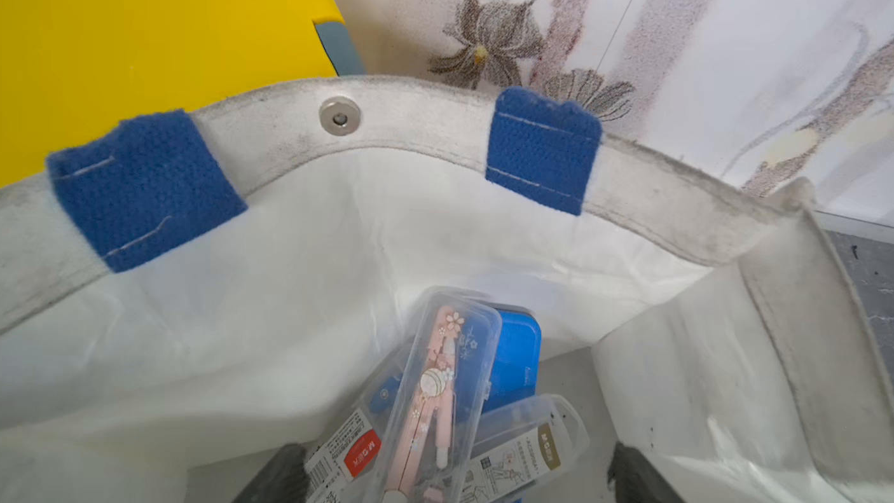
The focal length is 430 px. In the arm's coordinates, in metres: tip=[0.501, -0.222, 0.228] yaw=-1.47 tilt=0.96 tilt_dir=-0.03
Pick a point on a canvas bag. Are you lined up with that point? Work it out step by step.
Canvas bag: at (40, 380)
Spot straight below the gripper: (409, 462)
Gap right in the picture ≈ -0.112 m
Gap up in the picture ≈ 0.019 m
Picture right, in the arm's axes = (cos(yaw), sin(yaw)) = (cos(-1.47), sin(-1.47)) = (0.101, -0.995)
Picture up, in the arm's axes = (-sin(yaw), cos(yaw)) = (0.995, 0.101)
Move = gap right × picture right + gap up × picture up = -0.112 × (0.101, -0.995) + 0.019 × (0.995, 0.101) = (0.008, 0.113) m
Goal = tip + move = (0.501, -0.222) + (0.008, 0.113) = (0.509, -0.109) m
Distance to move = √(0.008² + 0.113²) = 0.113 m
Lined up (within 0.02 m)? 0.113 ≥ 0.02, so no
